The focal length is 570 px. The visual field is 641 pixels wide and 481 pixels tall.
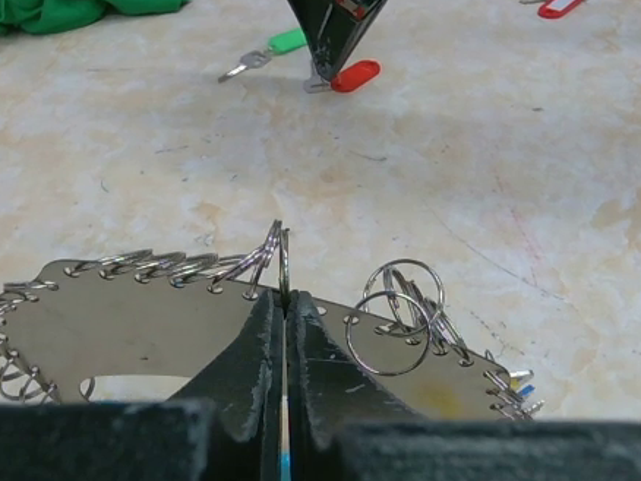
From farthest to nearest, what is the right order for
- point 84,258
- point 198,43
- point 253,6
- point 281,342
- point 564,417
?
point 253,6, point 198,43, point 84,258, point 281,342, point 564,417

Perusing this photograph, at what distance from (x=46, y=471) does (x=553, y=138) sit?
1.304 feet

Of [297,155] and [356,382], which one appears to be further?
[297,155]

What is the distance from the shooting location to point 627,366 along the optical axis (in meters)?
0.267

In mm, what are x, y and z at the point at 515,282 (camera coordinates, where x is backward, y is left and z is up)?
(-305, -101, -22)

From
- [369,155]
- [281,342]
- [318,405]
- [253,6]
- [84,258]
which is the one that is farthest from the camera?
[253,6]

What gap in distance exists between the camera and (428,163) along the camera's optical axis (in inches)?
14.79

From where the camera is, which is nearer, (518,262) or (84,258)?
(518,262)

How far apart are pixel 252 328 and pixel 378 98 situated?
34.5cm

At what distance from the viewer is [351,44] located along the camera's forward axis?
0.395 metres

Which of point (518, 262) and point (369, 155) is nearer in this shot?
point (518, 262)

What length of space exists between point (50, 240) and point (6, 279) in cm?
3.6

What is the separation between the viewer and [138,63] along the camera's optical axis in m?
0.507

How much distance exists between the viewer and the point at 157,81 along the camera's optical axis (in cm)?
48.0

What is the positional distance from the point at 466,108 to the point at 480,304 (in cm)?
17.4

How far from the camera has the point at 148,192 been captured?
379 mm

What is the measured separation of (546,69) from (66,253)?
0.369 metres

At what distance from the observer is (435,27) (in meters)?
0.501

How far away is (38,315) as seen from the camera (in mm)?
153

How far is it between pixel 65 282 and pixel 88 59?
1.438 feet

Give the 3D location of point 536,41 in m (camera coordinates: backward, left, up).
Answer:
(-0.469, -0.174, 0.161)

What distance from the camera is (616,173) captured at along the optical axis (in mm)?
355

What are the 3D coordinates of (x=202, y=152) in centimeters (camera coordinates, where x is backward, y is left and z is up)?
(-40.4, 8.4, 6.3)
